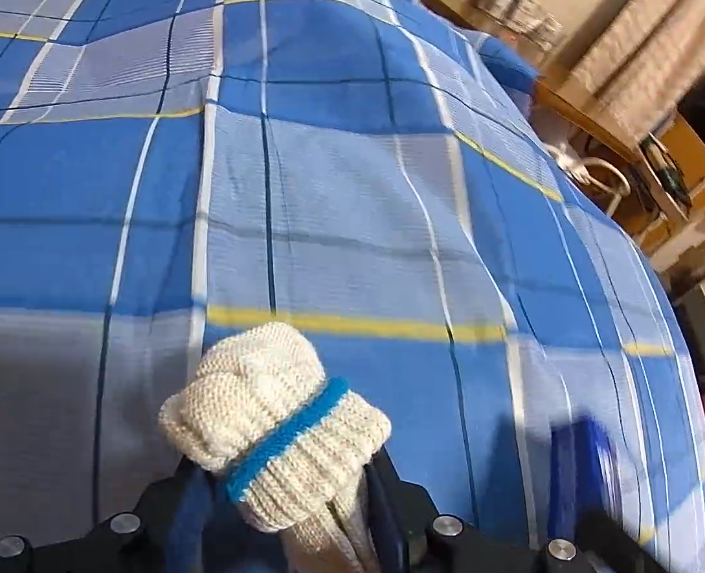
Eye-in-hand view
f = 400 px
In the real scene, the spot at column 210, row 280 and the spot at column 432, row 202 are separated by 0.155 m, point to point.
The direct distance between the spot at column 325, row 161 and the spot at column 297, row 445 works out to 0.194 m.
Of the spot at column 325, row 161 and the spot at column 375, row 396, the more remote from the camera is the spot at column 325, row 161.
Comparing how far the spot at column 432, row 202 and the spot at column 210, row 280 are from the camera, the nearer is the spot at column 210, row 280.
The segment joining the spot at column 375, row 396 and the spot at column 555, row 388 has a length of 0.126 m.
